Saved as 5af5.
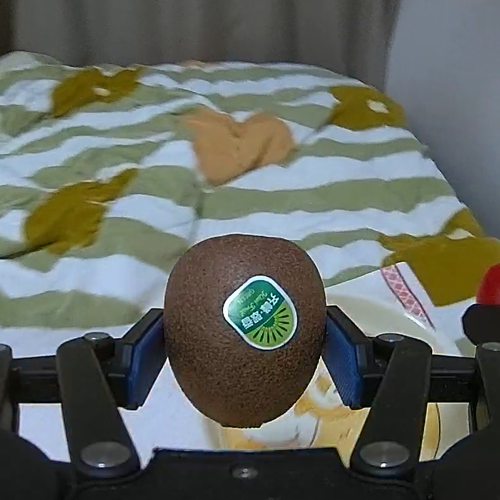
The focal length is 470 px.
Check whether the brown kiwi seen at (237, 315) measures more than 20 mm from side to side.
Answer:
yes
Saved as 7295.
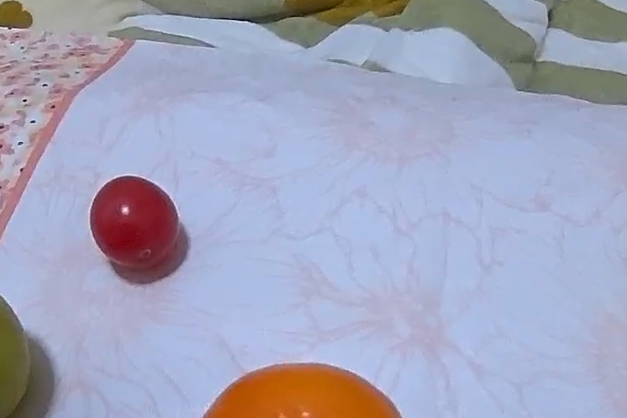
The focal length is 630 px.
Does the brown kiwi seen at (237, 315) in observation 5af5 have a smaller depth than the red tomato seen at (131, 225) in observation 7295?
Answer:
yes
